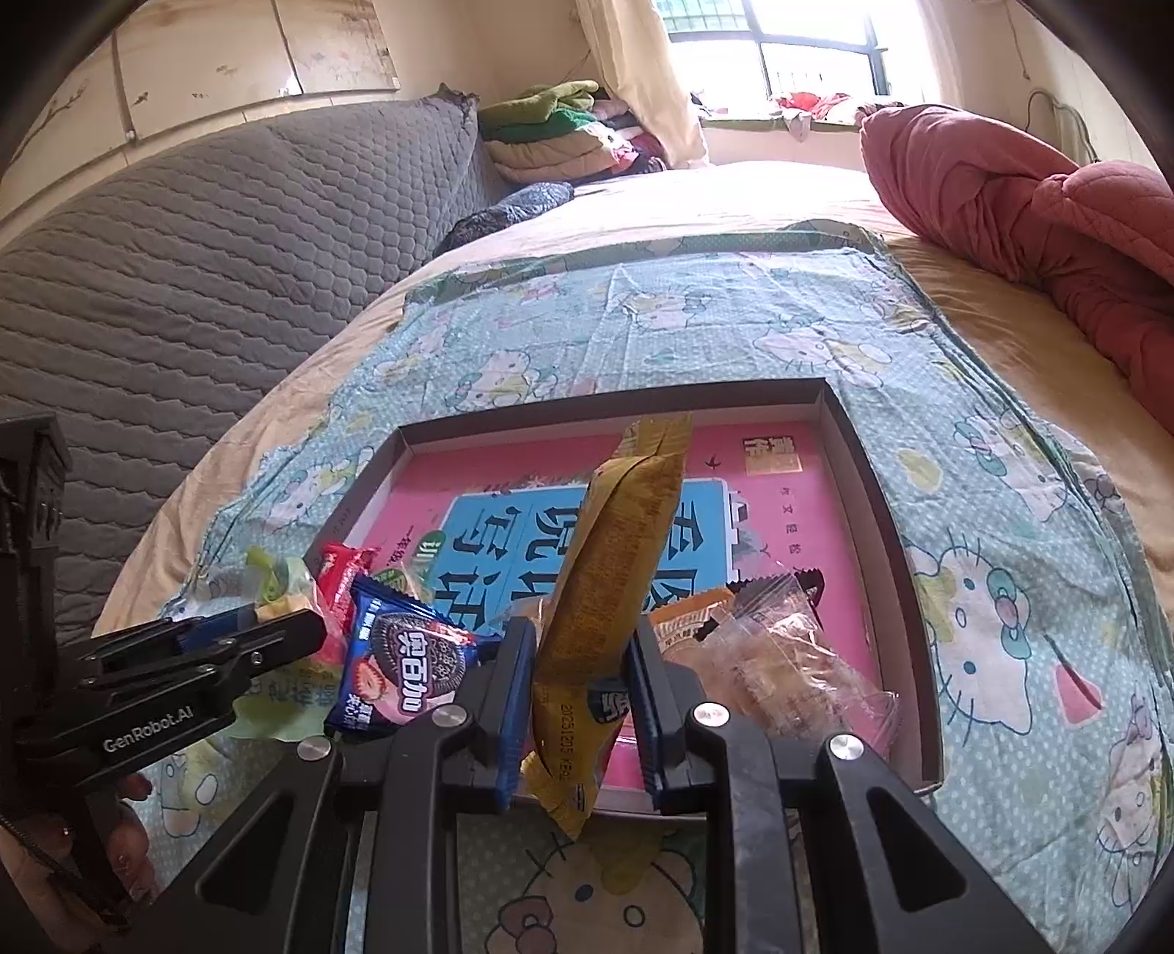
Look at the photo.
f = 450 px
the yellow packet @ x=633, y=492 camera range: 106 millimetres.
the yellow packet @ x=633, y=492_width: 22 millimetres.
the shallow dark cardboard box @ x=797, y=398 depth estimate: 245 millimetres.
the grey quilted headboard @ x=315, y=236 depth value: 673 millimetres.
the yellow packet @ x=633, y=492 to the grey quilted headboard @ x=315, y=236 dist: 973 millimetres.
